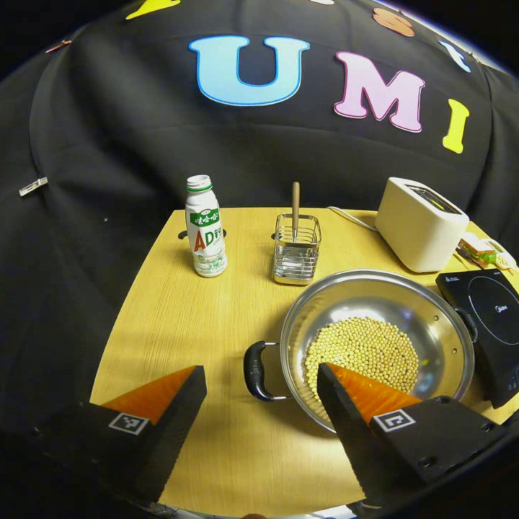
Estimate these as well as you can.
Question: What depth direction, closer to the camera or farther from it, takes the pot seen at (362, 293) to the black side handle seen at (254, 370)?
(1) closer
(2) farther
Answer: 1

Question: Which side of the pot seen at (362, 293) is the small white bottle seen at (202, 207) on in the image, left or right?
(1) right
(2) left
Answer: 2

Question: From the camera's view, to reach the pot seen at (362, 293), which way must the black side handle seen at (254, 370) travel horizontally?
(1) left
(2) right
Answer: 2

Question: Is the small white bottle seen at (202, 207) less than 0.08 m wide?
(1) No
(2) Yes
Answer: 2

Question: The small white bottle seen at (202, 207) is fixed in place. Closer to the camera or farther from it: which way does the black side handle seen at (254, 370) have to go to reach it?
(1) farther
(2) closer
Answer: 1

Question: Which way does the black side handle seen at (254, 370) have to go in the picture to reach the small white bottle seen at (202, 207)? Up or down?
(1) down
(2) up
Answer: 2

